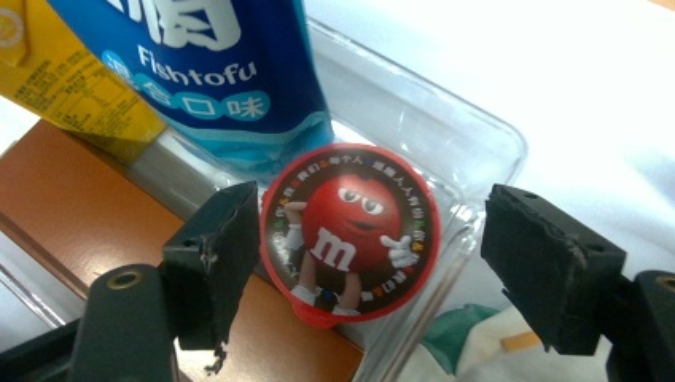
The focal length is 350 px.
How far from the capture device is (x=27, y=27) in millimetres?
132

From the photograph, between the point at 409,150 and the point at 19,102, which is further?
the point at 409,150

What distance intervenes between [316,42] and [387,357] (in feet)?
0.674

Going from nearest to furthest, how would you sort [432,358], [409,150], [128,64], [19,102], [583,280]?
[583,280]
[128,64]
[19,102]
[432,358]
[409,150]

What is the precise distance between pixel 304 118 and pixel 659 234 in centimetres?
21.1

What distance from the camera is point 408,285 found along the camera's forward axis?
0.299ft

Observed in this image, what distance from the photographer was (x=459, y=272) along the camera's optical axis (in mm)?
193

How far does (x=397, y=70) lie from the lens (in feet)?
0.764

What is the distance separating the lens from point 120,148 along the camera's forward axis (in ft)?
0.660

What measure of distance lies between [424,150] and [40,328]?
0.807 ft

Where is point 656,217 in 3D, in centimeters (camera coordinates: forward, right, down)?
(19.6, 18.3, 1.5)

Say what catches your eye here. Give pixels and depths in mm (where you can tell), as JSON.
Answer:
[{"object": "blue Fishtofu pouch", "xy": [214, 72], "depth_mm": 93}, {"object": "clear plastic tray", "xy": [486, 136]}]

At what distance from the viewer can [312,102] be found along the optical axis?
12.1cm

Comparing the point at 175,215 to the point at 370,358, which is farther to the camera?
the point at 370,358

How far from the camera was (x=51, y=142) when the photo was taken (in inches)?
6.35

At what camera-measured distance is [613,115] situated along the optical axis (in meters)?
0.215

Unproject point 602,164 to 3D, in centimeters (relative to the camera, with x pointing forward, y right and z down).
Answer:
(20.7, 16.0, -1.6)

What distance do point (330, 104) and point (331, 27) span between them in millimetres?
61
